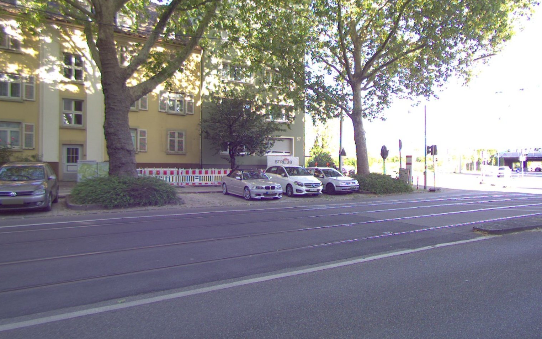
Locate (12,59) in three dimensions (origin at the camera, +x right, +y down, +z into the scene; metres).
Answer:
(-15.90, -6.50, 22.29)

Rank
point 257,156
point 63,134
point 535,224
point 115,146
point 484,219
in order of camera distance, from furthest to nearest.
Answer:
point 257,156 > point 63,134 > point 115,146 > point 484,219 > point 535,224

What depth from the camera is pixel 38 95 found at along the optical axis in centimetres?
2297

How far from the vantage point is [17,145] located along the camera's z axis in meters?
22.6

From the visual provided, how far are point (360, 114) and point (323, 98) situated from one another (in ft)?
8.74

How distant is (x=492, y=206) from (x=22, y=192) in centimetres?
1541

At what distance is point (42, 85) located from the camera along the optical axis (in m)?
22.9

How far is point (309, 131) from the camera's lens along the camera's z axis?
64325 mm

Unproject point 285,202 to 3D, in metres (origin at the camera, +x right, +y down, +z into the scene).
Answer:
(0.57, 1.24, 13.88)

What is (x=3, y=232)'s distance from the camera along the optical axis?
7.45 metres

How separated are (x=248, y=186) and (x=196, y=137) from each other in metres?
13.6

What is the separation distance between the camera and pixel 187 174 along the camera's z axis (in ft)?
70.3

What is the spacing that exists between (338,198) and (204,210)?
7.04 meters

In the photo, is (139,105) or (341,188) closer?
(341,188)

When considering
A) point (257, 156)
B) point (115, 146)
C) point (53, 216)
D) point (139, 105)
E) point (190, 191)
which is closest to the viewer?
point (53, 216)

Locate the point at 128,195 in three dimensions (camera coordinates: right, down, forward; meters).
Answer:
(-5.25, 0.91, 13.26)

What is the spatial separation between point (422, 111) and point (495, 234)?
1842cm

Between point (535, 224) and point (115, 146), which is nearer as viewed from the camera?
point (535, 224)

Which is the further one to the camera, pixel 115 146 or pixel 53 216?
pixel 115 146

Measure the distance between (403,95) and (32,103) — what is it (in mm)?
25356

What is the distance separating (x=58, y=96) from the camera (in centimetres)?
2337

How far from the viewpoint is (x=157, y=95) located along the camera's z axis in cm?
2658

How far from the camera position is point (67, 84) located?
23.6m
